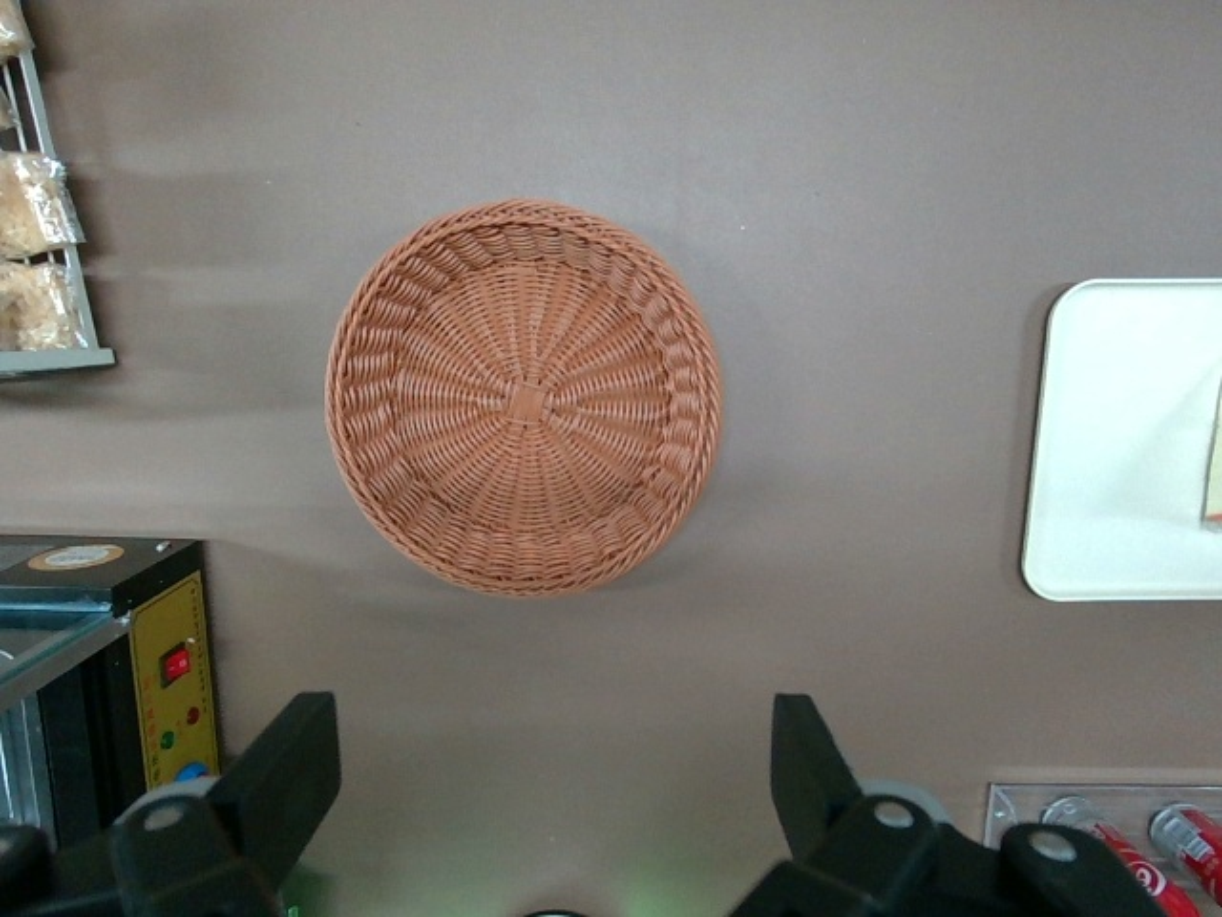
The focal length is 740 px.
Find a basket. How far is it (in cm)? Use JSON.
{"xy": [524, 386], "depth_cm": 58.8}
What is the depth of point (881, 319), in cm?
58.6
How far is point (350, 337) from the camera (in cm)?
54.1
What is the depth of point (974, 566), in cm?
62.5
